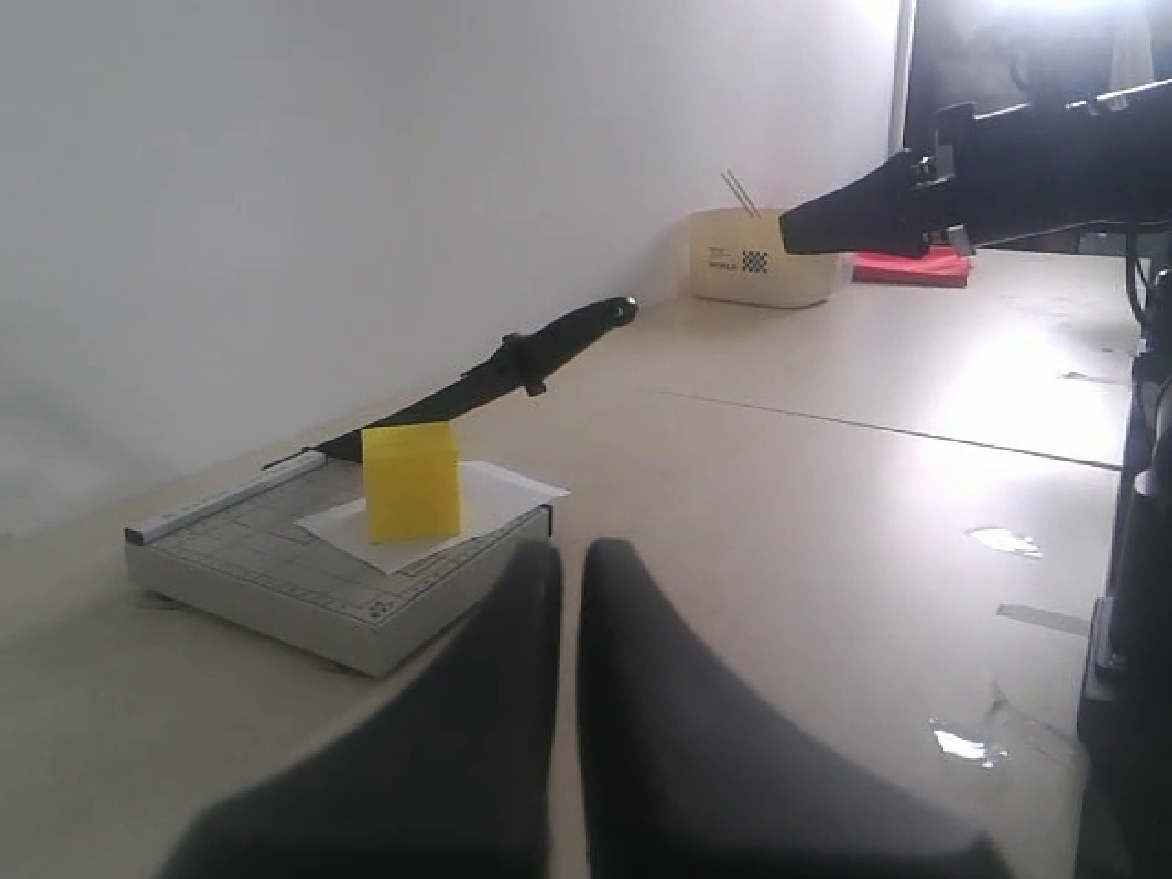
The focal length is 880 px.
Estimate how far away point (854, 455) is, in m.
0.804
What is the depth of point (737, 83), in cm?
160.5
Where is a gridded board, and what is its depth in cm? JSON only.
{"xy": [249, 544], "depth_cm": 58.4}
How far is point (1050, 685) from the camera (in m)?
0.486
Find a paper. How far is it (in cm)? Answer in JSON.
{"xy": [499, 495], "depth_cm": 64.3}
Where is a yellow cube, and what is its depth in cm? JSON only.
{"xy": [409, 462], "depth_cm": 57.2}
